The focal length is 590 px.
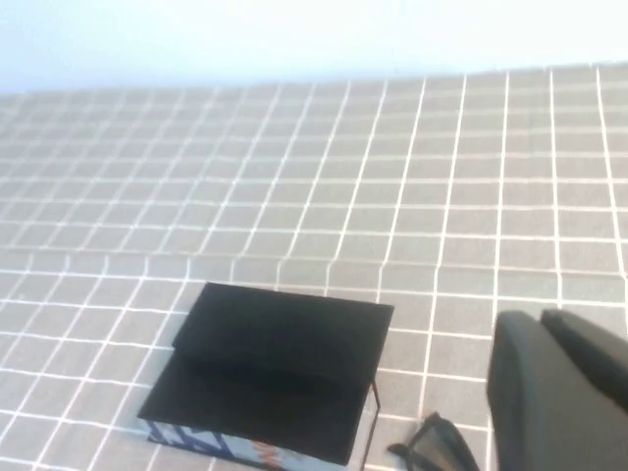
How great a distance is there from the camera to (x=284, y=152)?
70.7 centimetres

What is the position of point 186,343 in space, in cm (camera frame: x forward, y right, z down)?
(49.0, -9.8, 8.4)

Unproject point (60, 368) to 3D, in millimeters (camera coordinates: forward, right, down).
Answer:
(531, -219, 113)

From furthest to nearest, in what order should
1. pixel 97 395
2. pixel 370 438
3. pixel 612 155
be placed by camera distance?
pixel 612 155, pixel 97 395, pixel 370 438

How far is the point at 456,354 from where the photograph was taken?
18.24 inches

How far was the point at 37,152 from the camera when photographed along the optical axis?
0.822 m

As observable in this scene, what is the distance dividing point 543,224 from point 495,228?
0.137 ft

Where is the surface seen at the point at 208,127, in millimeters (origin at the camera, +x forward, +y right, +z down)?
(785, -129, -153)

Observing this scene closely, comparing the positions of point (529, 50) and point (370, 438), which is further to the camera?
point (529, 50)

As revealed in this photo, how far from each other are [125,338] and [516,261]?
1.172 feet

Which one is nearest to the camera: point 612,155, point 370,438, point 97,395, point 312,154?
point 370,438

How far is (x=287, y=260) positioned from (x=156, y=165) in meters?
0.264

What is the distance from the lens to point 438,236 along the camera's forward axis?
21.96 inches

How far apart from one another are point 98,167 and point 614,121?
0.608m

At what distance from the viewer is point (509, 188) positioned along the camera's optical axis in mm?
585

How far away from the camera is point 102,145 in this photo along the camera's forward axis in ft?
2.629

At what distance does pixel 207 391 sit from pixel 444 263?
0.236 meters

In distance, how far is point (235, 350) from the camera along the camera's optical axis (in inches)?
18.64

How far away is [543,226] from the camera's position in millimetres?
541

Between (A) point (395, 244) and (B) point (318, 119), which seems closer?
(A) point (395, 244)

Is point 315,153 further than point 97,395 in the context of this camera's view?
Yes

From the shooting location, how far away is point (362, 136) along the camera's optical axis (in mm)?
699

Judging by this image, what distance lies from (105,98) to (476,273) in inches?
25.24
